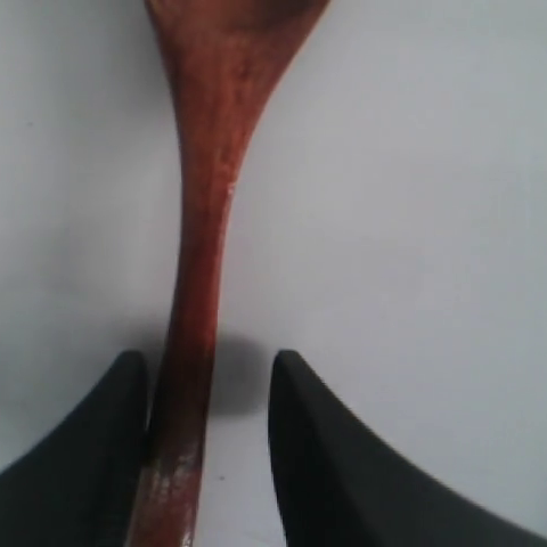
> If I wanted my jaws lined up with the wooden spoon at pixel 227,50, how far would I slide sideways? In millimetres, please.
3 millimetres to the right.
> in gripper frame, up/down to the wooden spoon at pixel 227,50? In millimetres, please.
70 millimetres up.
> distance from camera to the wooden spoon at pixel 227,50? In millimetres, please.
~94 millimetres.
